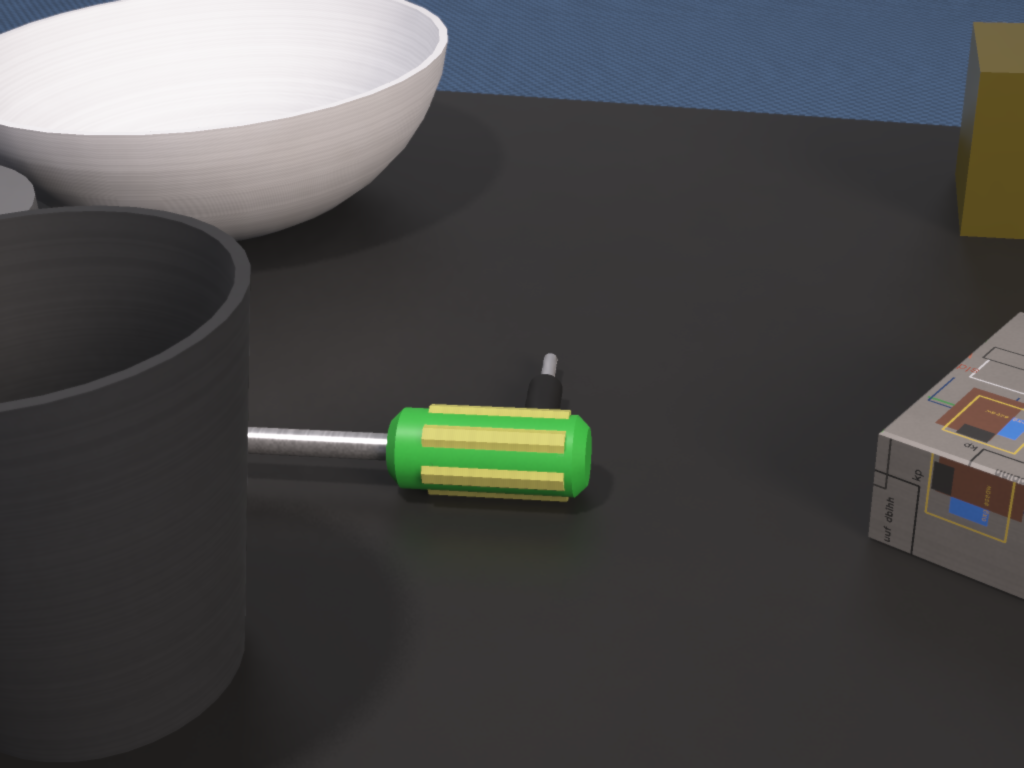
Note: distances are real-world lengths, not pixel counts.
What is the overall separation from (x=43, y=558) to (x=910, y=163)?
1.319 feet

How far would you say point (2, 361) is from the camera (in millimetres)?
317

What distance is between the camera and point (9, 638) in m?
0.27

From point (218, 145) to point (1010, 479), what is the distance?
0.26m

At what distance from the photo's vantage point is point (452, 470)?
358 mm

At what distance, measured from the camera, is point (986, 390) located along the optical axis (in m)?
0.34

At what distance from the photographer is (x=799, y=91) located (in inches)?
100.03

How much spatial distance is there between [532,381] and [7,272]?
0.15m

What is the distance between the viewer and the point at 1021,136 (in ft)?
1.55

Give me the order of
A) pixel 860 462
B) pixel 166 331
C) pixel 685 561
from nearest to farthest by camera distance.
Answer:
pixel 166 331
pixel 685 561
pixel 860 462

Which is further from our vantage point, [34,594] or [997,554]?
[997,554]

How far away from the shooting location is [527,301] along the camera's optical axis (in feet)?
1.53

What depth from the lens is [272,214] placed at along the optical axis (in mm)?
487

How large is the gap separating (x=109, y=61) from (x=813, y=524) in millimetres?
376

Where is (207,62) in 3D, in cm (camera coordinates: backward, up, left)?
(-60.2, 13.6, 12.9)

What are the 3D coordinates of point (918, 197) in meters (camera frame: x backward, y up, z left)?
(-0.526, 0.069, -0.151)

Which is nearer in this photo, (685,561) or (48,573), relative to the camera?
(48,573)
